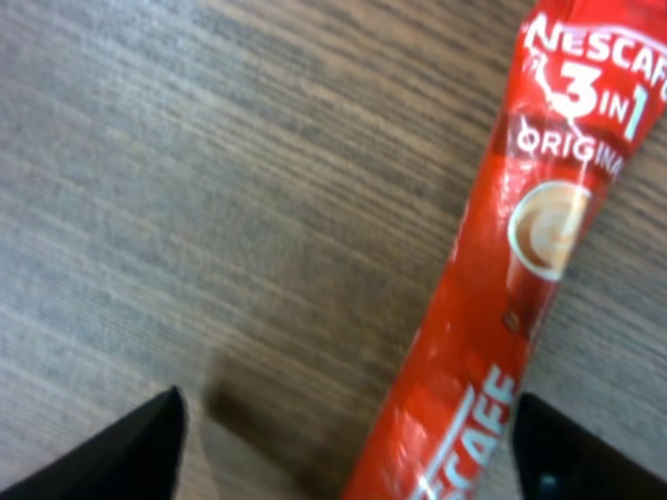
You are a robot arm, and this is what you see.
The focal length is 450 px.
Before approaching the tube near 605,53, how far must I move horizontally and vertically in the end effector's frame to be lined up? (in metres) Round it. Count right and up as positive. [+0.04, +0.07]
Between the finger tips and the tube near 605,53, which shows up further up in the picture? the tube near 605,53
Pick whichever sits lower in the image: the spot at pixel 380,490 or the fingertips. the spot at pixel 380,490
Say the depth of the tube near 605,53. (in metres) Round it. 0.08
